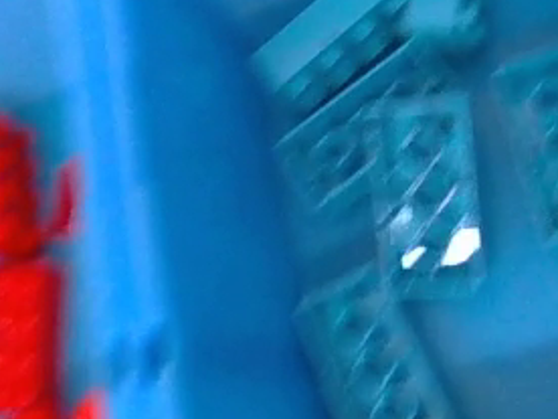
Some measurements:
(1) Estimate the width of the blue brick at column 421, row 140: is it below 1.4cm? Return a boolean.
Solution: false
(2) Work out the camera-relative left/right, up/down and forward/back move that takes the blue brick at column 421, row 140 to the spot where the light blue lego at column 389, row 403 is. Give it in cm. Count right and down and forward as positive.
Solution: -1, 9, 0
